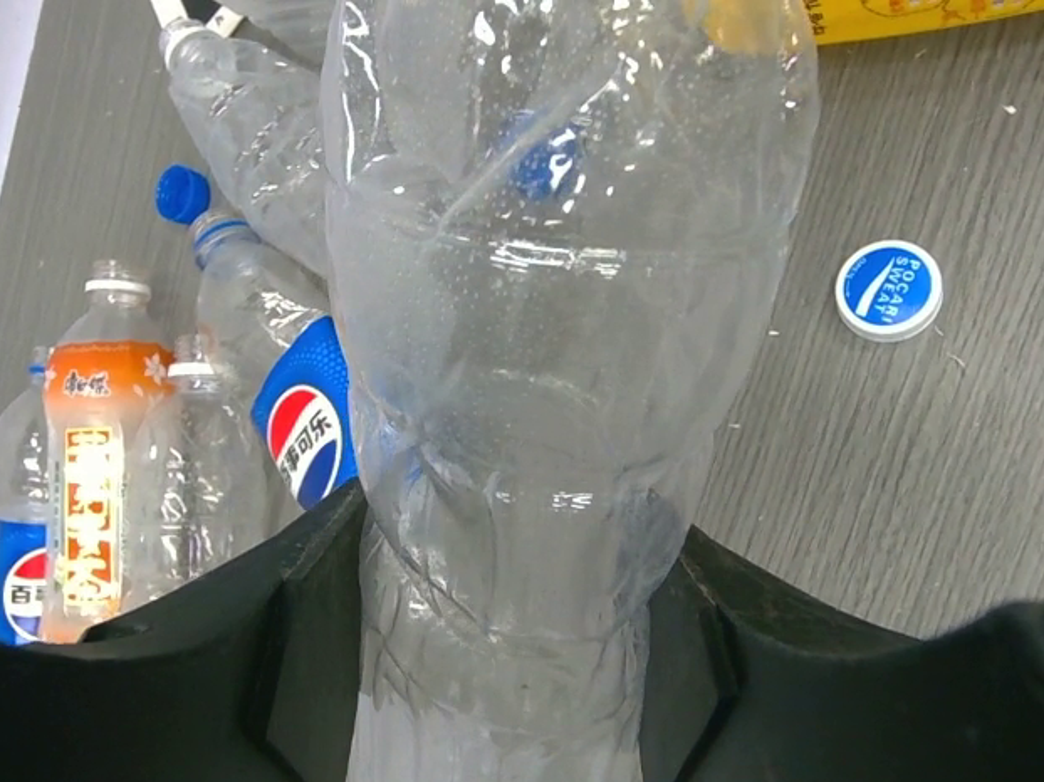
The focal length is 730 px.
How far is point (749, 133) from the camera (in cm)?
7.0
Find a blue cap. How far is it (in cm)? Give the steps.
Location: (183, 185)
Endpoints: (183, 165), (183, 224)
Size in pixels = 224 - 165 = 59 px
Real size ~ 3.2 cm
Distance = focal length * real size / size in pixels = 730 * 3.2 / 59 = 39.6 cm
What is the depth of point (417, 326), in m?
0.077
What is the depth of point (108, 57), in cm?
44.8
